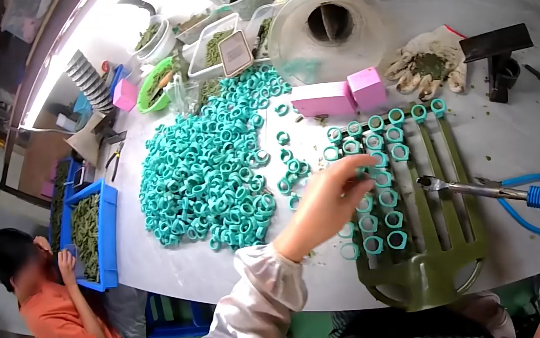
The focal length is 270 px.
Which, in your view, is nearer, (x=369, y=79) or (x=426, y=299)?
(x=426, y=299)

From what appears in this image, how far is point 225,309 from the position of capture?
326mm

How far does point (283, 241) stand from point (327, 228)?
0.186ft

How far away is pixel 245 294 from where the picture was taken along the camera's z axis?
0.315 meters

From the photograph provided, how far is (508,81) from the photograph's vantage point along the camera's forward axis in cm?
32.5

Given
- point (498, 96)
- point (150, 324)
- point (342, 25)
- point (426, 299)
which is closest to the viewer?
point (426, 299)

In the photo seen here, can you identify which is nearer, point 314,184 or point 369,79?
point 314,184

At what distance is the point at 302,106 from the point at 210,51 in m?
0.434

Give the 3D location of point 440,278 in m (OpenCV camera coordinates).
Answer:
(0.225, 0.157, 0.290)

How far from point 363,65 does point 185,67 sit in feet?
1.690

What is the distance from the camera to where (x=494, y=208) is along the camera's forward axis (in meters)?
0.293

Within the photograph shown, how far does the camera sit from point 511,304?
2.233 feet

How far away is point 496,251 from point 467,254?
54 mm

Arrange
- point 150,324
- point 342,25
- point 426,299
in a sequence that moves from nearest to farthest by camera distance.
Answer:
point 426,299 < point 342,25 < point 150,324

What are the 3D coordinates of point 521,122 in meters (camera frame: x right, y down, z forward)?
(0.425, -0.081, 0.301)

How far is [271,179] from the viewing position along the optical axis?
530 millimetres

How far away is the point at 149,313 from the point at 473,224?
4.478 feet

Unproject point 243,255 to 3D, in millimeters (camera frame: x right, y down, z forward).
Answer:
(-38, 109, 332)

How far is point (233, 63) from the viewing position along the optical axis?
0.617 m

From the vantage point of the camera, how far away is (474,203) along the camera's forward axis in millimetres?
304

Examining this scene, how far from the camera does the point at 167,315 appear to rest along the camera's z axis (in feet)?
4.999

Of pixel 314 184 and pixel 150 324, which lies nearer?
pixel 314 184

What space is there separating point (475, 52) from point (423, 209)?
29.4 cm
